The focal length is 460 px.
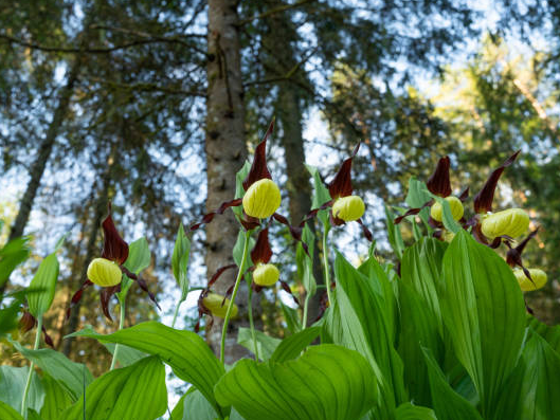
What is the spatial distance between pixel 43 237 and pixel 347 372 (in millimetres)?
5895

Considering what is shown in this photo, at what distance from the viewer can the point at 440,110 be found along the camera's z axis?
12.2 meters

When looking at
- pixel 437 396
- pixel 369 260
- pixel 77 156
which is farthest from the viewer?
pixel 77 156

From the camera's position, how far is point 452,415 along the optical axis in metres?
0.75

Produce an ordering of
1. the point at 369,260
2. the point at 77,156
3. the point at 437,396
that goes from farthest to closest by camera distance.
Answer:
the point at 77,156
the point at 369,260
the point at 437,396

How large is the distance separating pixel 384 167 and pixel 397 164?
20 cm

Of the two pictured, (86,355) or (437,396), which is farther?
(86,355)

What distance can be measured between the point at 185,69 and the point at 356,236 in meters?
2.68

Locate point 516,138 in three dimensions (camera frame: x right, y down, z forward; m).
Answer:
(4.74, -1.44, 9.16)

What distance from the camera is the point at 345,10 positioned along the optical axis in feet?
16.8

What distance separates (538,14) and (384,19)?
170cm

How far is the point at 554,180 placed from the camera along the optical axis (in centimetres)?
677

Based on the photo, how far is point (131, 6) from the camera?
5.10 m

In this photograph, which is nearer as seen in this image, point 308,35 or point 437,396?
point 437,396

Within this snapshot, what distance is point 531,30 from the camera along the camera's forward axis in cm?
515

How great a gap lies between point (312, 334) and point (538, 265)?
8.32 meters

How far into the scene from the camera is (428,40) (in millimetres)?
5176

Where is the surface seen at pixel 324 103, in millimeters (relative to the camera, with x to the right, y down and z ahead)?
(443, -1064, 4570)

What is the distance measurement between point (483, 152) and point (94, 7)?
542cm

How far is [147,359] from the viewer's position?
0.82 metres

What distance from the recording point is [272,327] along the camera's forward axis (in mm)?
5820

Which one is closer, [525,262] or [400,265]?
[400,265]

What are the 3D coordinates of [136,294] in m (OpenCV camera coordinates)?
(-1.80, 1.06, 5.78)
